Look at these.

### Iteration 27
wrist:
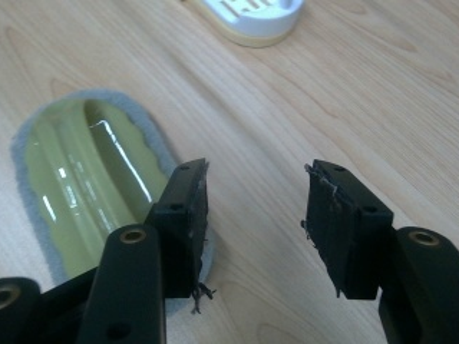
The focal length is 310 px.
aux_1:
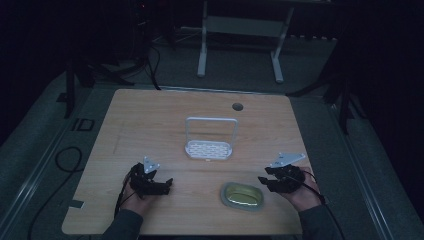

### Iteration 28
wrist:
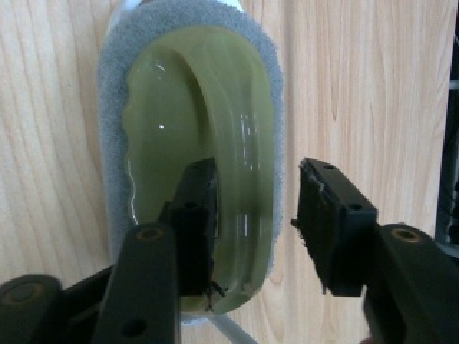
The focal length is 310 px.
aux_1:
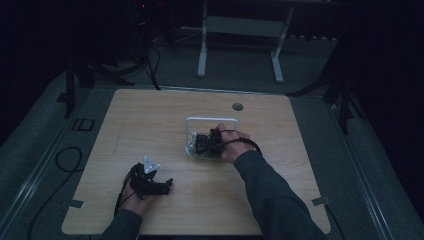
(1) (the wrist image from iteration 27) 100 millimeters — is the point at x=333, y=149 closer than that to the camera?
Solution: No
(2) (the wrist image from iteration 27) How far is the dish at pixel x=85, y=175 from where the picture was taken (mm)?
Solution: I'd say 143 millimeters.
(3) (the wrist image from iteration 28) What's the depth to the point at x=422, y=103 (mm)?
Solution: Its depth is about 303 millimeters.
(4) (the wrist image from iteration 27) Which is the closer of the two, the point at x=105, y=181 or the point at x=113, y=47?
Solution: the point at x=105, y=181
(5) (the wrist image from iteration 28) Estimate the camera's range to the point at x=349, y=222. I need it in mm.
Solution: It's roughly 75 millimeters from the lens.
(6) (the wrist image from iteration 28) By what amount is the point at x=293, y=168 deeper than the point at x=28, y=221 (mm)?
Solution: About 86 millimeters further away.
